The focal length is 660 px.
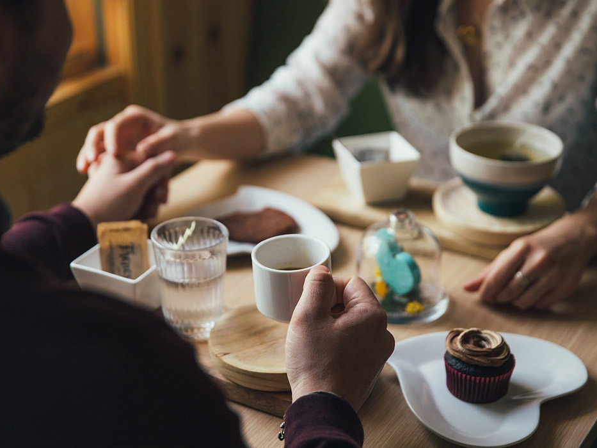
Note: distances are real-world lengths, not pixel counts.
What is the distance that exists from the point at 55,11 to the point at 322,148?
222 centimetres

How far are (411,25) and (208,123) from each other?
0.54 m

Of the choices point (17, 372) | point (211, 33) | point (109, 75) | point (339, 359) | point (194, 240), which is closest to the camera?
point (17, 372)

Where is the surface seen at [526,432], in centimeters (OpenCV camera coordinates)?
(26, 24, 76)

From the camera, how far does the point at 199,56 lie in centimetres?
256

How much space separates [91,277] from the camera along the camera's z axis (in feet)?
3.12

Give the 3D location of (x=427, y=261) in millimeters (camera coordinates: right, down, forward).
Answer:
(210, 61, 1072)

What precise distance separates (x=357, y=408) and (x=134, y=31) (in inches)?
71.4

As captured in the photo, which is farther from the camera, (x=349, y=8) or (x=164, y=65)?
(x=164, y=65)

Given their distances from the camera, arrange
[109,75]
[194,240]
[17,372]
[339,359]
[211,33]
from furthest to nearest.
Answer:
[211,33] > [109,75] > [194,240] > [339,359] > [17,372]

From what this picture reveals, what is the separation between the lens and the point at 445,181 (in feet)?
5.93

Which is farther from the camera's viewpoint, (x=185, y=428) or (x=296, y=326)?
(x=296, y=326)

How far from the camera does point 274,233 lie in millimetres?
1154

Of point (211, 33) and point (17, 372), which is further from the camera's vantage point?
point (211, 33)

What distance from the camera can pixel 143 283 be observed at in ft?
3.12

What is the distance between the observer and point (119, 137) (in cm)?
134

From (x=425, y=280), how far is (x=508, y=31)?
0.74 meters

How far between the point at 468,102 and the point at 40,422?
132 centimetres

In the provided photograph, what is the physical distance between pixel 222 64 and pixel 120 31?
0.57m

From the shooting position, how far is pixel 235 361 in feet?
2.77

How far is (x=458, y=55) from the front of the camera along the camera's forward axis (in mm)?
1523

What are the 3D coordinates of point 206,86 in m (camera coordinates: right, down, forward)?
(-0.37, -0.55, 2.66)

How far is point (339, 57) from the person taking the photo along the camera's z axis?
62.4 inches
